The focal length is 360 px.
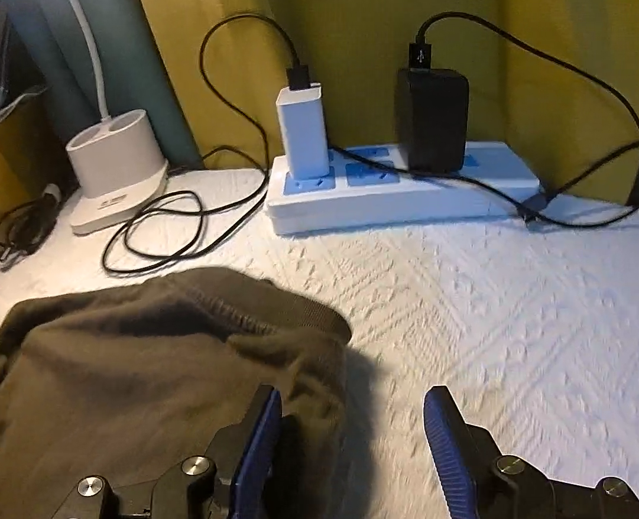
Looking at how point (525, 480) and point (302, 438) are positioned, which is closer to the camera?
point (525, 480)

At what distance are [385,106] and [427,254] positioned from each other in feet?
0.379

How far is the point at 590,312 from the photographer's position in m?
0.162

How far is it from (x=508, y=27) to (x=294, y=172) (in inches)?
7.16

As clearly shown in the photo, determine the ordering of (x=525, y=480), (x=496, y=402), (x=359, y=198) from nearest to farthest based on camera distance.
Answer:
1. (x=525, y=480)
2. (x=496, y=402)
3. (x=359, y=198)

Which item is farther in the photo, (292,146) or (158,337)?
(292,146)

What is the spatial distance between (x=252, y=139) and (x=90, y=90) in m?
0.190

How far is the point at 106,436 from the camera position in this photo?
0.130 m

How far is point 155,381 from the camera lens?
0.148 metres

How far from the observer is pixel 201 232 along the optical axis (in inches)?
10.36

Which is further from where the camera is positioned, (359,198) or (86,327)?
(359,198)

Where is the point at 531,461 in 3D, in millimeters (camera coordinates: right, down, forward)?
(87, 82, 114)

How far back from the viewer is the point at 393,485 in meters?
0.121

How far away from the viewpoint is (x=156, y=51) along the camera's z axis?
0.854 feet

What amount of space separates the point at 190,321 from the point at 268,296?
4.2 centimetres

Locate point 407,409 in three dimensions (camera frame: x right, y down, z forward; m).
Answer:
(0.038, 0.064, 0.145)

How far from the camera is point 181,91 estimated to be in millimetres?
288

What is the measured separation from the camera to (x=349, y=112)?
256 millimetres

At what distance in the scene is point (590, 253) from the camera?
194 millimetres

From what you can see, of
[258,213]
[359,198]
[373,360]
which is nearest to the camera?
[373,360]

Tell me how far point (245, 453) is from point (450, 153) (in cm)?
20.7

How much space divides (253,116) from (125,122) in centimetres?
14.0

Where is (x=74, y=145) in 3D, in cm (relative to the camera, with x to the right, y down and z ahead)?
(-25.1, -12.3, 29.7)
